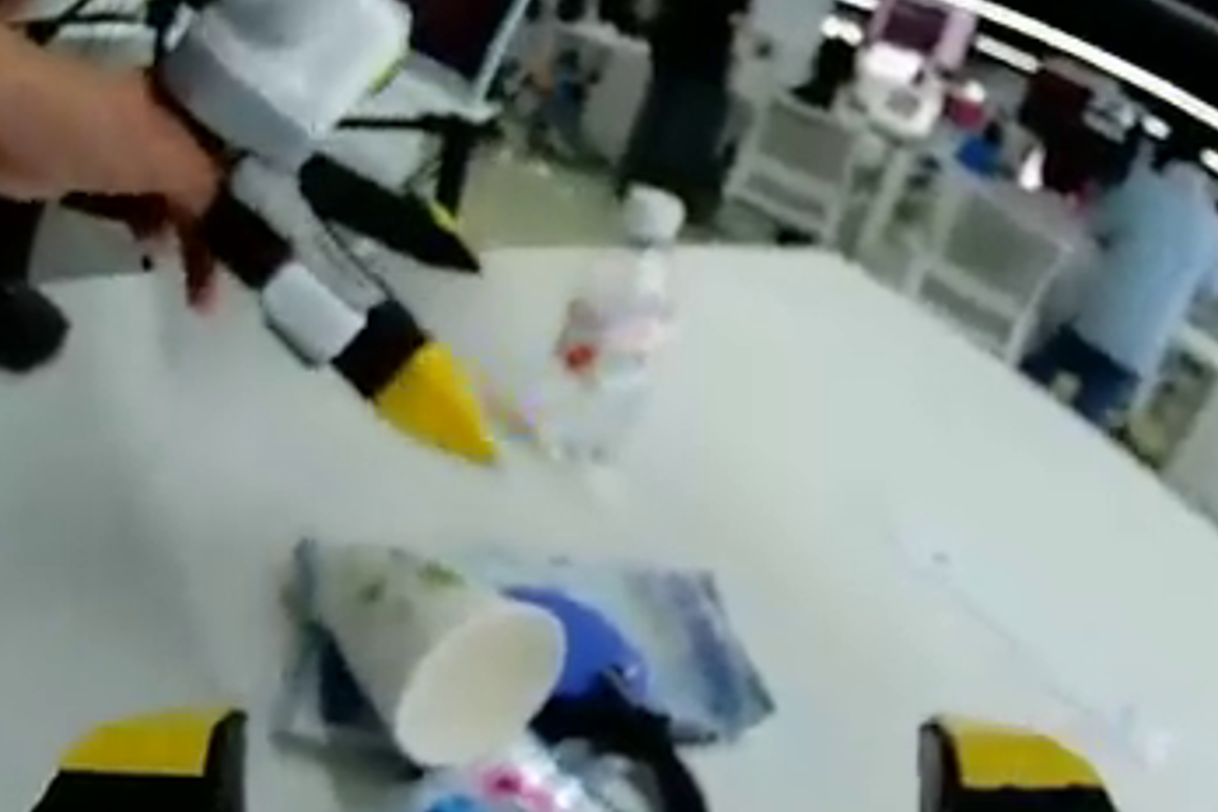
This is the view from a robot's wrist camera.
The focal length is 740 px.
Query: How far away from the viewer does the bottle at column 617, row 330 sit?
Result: 16.8 inches
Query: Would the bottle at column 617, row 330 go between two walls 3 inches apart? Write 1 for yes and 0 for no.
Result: 1
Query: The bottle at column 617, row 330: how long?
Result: 7.0 inches
